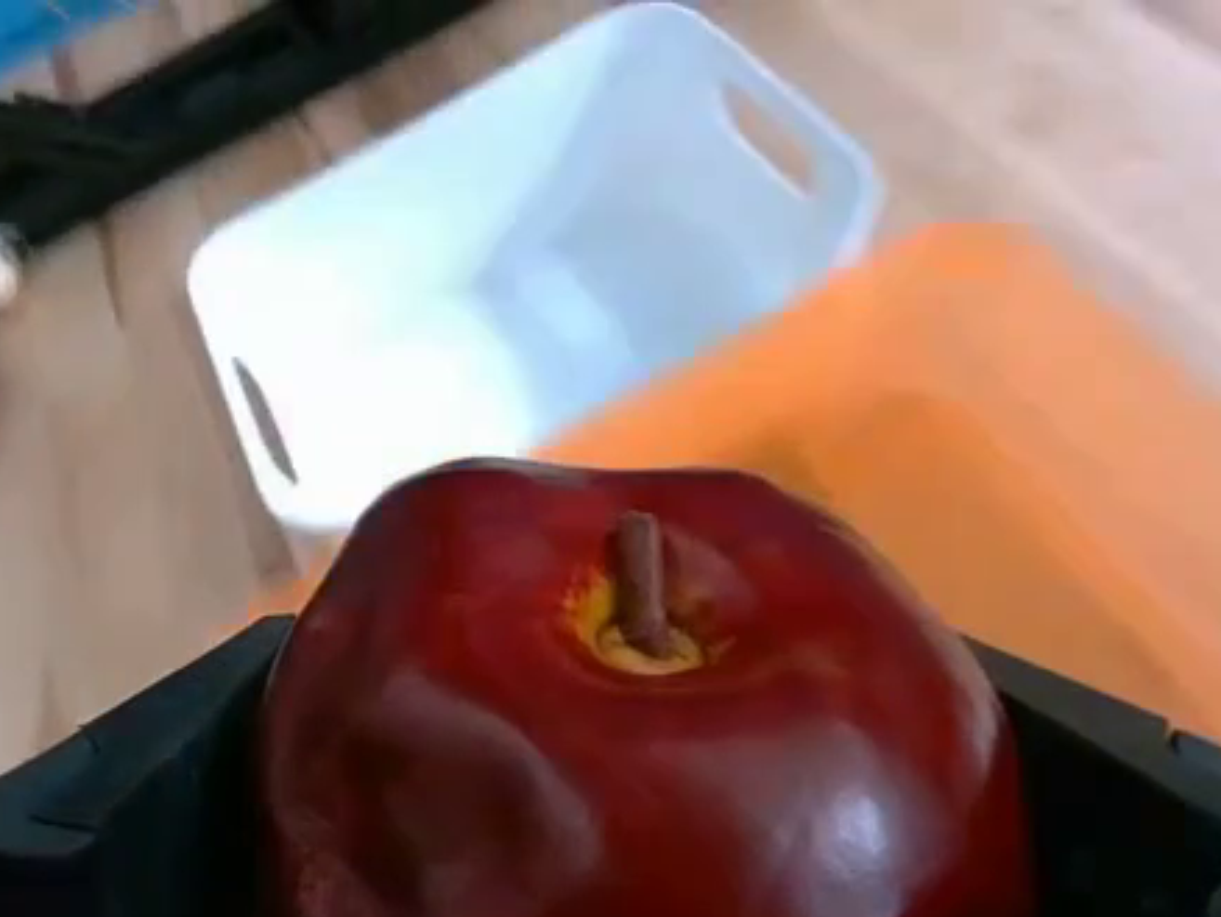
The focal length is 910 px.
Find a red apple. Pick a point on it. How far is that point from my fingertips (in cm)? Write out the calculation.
Where the fingertips would meet: at (625, 659), depth ≈ 10.9 cm
Red apple: at (642, 767), depth ≈ 6.2 cm
Forward = object depth − fingertip depth = 6.2 − 10.9 = -4.7 cm
Right of the fingertips ≈ -0.3 cm
Down from the fingertips ≈ 0.0 cm
Straight-line distance = √(forward² + right² + down²) = √((-4.7)² + (-0.3)² + 0.0²) = 4.7 cm
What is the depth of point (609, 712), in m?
0.07
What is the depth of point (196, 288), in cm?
30.2
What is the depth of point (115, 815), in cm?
6.1
